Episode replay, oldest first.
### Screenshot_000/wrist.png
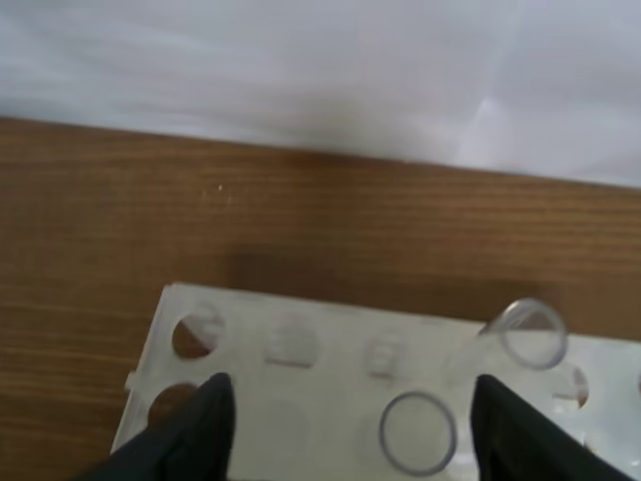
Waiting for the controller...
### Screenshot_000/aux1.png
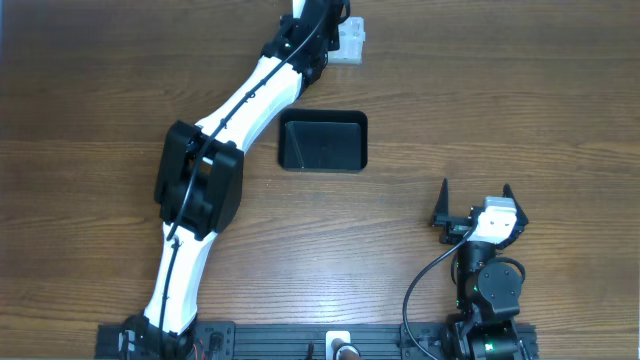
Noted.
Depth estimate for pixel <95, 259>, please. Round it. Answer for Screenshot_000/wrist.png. 0.26 m
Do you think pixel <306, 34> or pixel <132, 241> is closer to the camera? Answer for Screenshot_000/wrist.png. pixel <306, 34>
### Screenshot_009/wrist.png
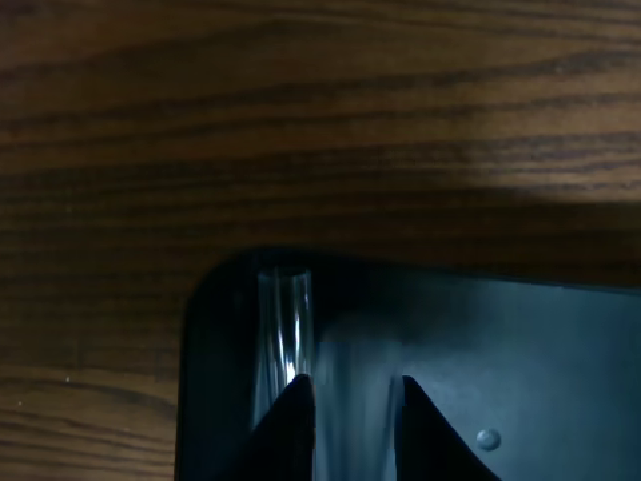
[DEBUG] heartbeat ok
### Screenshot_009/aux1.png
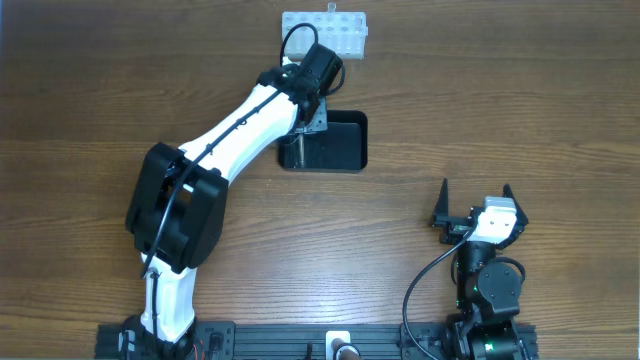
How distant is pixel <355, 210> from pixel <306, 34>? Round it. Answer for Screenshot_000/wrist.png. 0.10 m
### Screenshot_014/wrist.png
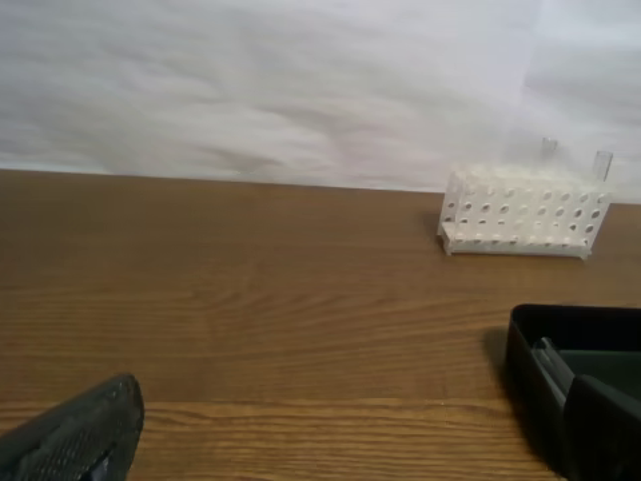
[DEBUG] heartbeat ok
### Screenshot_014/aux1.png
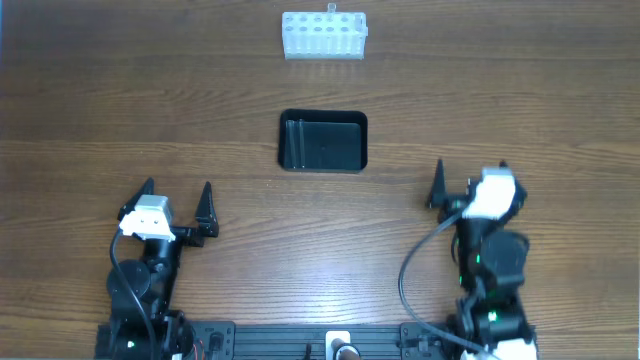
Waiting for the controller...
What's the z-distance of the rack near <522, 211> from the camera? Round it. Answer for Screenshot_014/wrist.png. 0.47 m
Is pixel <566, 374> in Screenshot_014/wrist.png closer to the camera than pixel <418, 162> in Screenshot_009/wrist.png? nope
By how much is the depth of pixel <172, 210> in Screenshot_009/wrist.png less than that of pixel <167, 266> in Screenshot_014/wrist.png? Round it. 0.30 m
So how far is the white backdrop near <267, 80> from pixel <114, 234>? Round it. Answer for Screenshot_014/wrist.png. 0.27 m
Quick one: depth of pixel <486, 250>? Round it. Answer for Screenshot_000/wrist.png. 0.26 m
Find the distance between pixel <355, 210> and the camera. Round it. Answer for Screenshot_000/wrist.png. 0.27 m
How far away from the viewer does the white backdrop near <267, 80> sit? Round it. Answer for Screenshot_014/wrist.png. 0.57 m
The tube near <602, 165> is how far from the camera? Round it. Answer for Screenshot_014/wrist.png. 0.63 m
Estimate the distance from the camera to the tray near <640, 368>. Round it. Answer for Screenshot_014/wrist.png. 0.34 m
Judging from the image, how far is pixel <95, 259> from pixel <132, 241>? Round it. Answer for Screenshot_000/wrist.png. 0.02 m
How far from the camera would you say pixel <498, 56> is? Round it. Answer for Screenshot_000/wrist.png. 0.21 m
